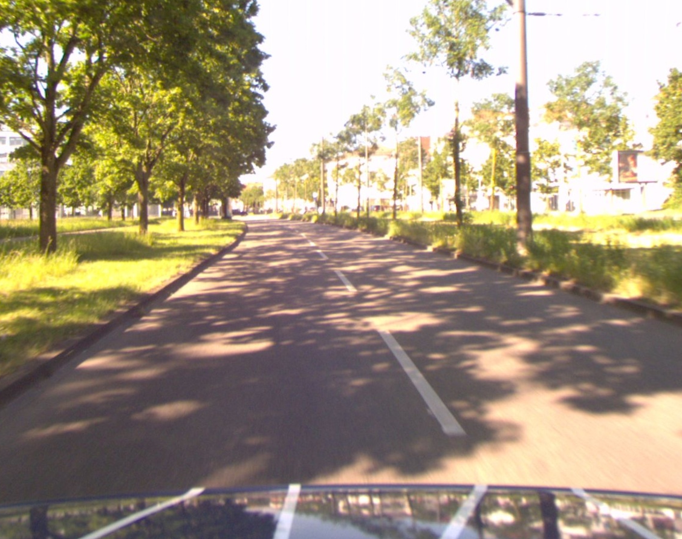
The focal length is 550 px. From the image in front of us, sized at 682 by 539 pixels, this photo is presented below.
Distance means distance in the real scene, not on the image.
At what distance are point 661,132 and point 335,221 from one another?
24.4 metres

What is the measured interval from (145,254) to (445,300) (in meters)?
10.7

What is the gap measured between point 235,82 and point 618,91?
57.9 feet

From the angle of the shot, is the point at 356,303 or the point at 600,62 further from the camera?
the point at 600,62

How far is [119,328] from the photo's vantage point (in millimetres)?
7267

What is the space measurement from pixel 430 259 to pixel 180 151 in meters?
17.1

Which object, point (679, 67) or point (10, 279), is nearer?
point (10, 279)

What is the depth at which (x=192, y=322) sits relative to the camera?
807 cm

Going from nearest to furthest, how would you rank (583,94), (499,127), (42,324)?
1. (42,324)
2. (583,94)
3. (499,127)

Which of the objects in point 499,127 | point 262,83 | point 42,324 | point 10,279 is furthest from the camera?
point 499,127

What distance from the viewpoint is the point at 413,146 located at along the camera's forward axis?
5415cm

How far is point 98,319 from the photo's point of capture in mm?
7387

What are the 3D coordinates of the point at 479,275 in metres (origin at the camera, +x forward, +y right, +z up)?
(12.15, 2.92, -0.09)

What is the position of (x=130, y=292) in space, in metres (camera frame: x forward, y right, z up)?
(9.44, -3.70, -0.39)

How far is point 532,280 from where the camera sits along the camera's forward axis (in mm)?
10495

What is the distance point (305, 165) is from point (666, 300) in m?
59.6

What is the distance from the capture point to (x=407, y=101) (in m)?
26.1

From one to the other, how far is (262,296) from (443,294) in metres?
3.23

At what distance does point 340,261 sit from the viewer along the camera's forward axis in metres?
15.8

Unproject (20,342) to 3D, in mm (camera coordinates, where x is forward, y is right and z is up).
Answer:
(6113, -3659, -818)

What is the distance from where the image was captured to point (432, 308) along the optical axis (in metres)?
8.74

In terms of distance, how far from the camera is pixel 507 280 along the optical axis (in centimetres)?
1136

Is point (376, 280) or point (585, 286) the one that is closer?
point (585, 286)
